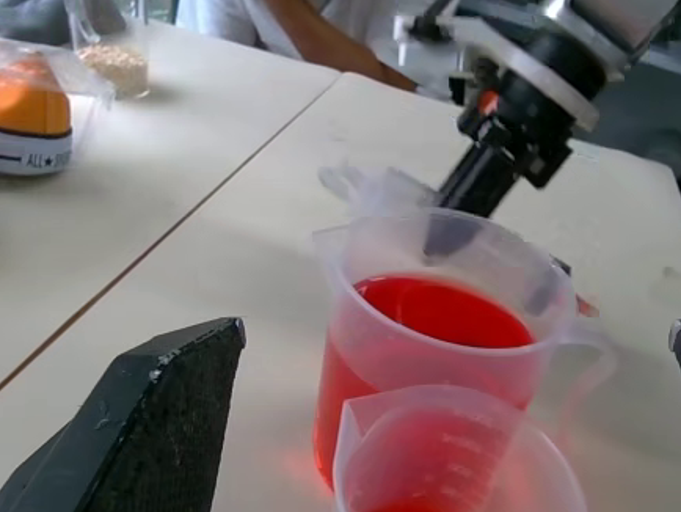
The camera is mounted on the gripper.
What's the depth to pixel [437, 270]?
27.8 centimeters

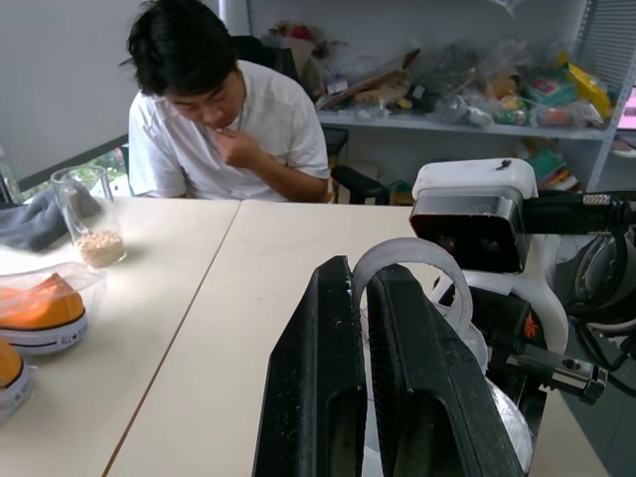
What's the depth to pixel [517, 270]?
16.0 centimeters

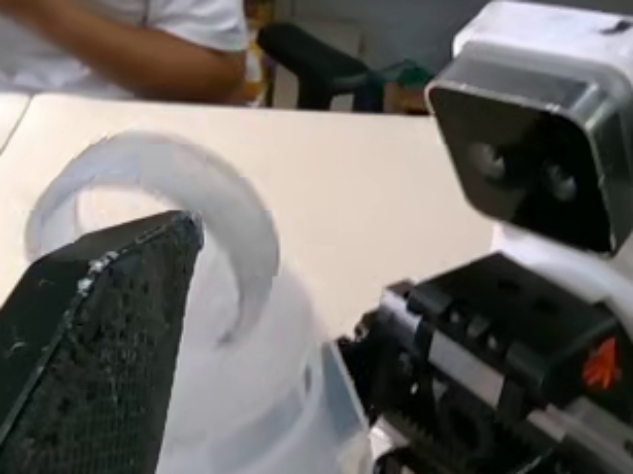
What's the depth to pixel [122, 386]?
8.1 centimeters

